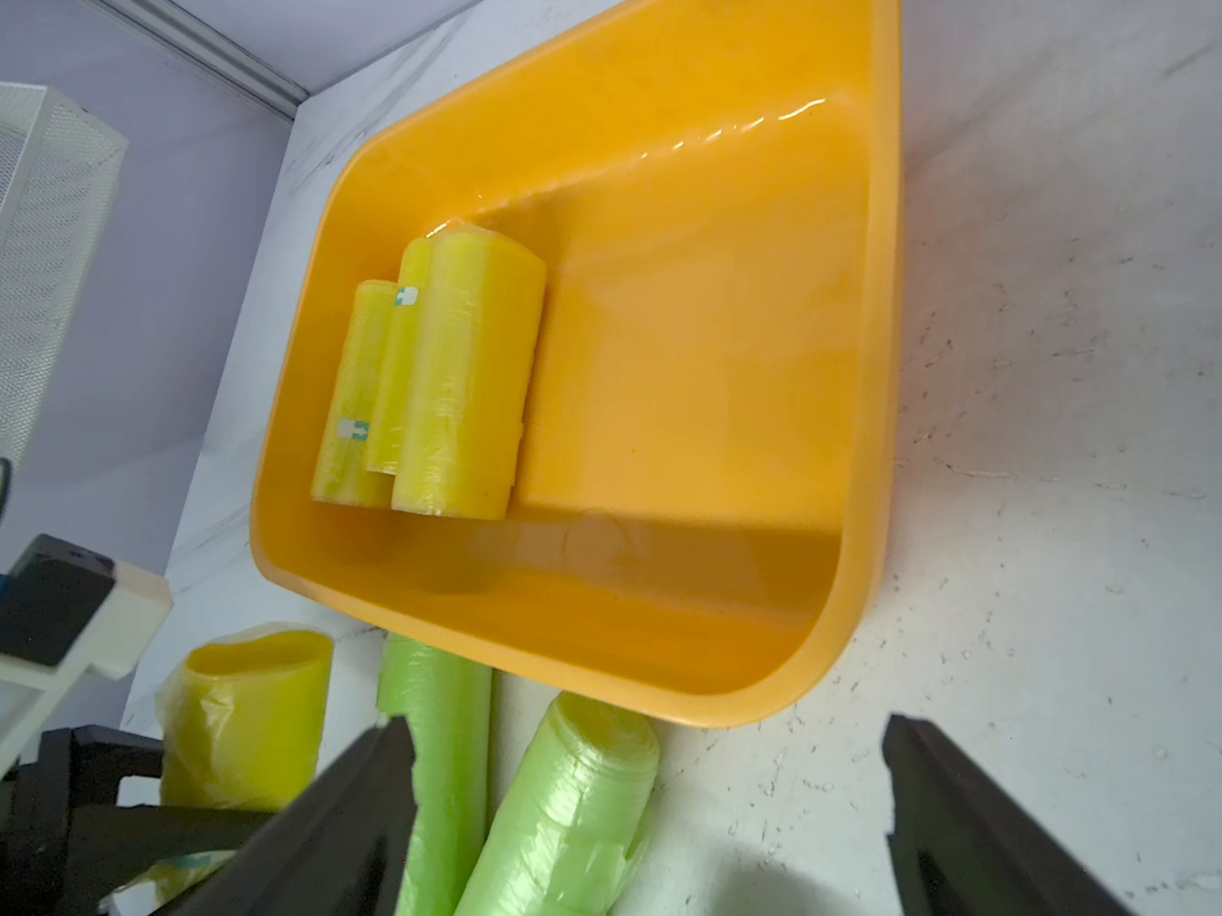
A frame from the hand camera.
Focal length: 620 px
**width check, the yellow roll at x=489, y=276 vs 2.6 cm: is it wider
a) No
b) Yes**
b

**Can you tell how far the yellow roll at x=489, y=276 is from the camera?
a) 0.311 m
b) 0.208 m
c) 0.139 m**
a

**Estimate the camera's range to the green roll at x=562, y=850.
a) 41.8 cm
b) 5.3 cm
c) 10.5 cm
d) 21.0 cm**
d

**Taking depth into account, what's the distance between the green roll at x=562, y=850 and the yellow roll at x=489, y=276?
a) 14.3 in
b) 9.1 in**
b

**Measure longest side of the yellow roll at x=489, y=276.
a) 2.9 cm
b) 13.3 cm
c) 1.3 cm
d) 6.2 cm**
b

